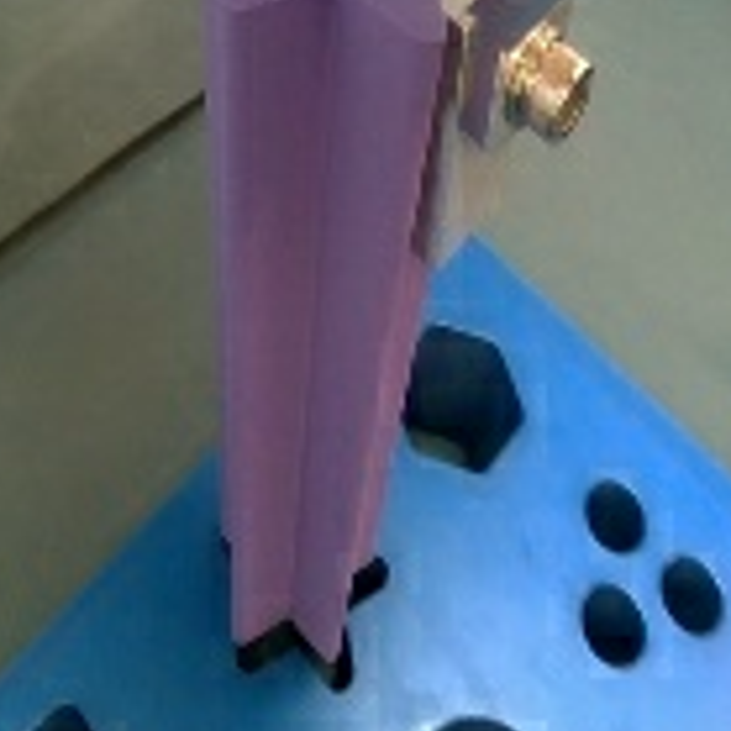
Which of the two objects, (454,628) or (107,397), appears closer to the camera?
(454,628)

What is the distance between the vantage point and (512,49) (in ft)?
0.350

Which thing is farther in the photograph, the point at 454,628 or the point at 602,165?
the point at 602,165

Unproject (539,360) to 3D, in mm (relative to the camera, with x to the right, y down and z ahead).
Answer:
(57, -2, 274)

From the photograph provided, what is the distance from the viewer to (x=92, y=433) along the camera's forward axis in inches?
11.62

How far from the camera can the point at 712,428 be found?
334 mm

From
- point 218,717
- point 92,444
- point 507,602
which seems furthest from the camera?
point 92,444

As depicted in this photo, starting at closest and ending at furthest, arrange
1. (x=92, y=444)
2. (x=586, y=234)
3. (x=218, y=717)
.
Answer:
1. (x=218, y=717)
2. (x=92, y=444)
3. (x=586, y=234)

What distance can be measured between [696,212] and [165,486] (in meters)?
0.260

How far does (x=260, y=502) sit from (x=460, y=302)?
0.134 m

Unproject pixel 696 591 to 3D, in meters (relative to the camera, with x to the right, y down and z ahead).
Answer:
(0.098, 0.050, 0.253)

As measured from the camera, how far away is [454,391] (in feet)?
0.965

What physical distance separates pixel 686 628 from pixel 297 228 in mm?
190

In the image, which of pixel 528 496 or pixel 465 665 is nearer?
pixel 465 665

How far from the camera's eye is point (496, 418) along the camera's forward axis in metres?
0.284

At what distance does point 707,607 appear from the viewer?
25.0cm

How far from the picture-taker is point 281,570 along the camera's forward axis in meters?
0.182

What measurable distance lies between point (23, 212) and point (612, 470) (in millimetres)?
237

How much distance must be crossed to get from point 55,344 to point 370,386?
212 millimetres

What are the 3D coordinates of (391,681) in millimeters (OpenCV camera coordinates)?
(7, 62, 221)

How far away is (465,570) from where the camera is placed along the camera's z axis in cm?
23.7

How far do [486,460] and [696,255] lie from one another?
5.77 inches

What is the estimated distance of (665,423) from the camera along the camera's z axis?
0.883 ft
